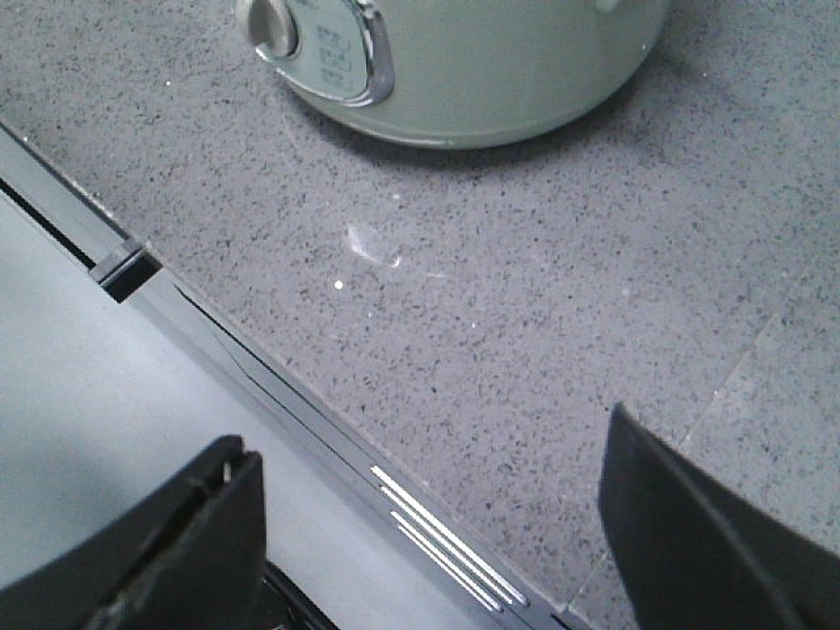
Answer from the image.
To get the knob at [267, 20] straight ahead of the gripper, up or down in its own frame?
up

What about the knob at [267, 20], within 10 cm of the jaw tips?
no

